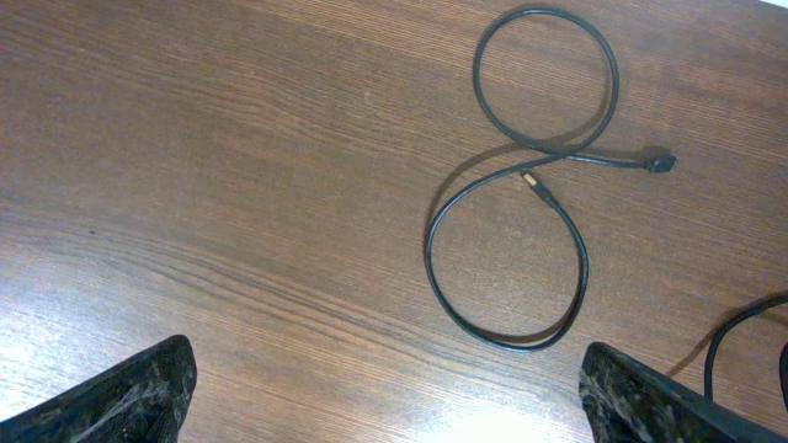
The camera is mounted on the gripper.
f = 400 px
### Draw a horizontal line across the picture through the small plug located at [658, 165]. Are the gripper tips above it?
No.

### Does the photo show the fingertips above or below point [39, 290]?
In the photo, the fingertips are below point [39, 290].

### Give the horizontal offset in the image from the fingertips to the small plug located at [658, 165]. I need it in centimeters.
Around 24.5 cm to the right.

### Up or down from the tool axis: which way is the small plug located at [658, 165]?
It's down in the gripper's frame.

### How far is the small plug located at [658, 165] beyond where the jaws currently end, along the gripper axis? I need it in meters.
0.284 m in the pointing direction.

